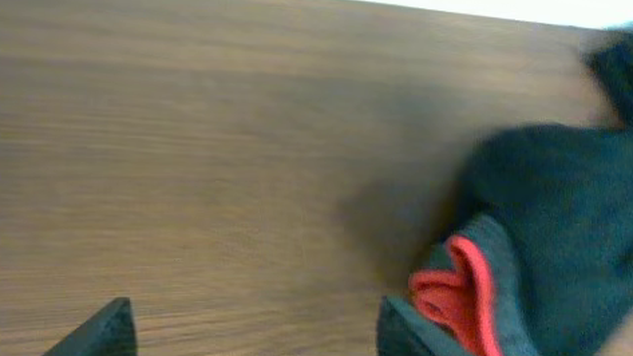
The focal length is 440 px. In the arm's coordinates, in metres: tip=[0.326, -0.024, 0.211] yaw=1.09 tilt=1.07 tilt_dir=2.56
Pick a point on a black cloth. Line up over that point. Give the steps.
Black cloth: at (581, 190)
Going straight down, the gripper lands: below the picture
Gap right in the picture ≈ 0.335 m
Gap up in the picture ≈ 0.185 m
Picture right, in the arm's axes = (cos(yaw), sin(yaw)) = (cos(1.09), sin(1.09)) = (0.462, 0.887)
Picture up, in the arm's axes = (-sin(yaw), cos(yaw)) = (-0.887, 0.462)
Move = gap right × picture right + gap up × picture up = 0.335 × (0.462, 0.887) + 0.185 × (-0.887, 0.462) = (-0.009, 0.383) m
New position = tip + move = (0.326, -0.024) + (-0.009, 0.383) = (0.317, 0.359) m
Length of the move = √((-0.009)² + 0.383²) = 0.383 m
Lined up to begin with (within 0.02 m)? 0.383 ≥ 0.02, so no
